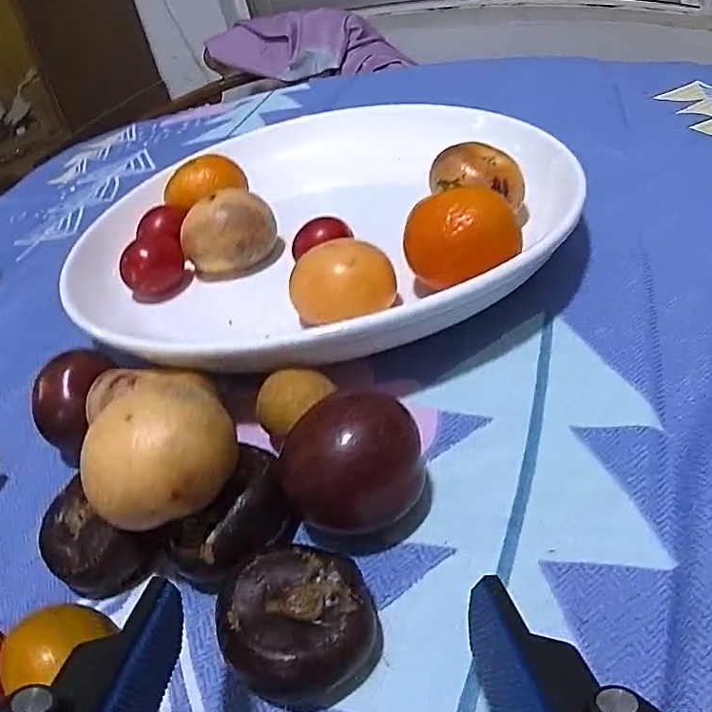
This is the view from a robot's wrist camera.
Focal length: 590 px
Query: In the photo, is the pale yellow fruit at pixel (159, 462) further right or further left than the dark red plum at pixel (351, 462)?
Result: left
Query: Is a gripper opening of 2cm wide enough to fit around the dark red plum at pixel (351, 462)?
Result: No.
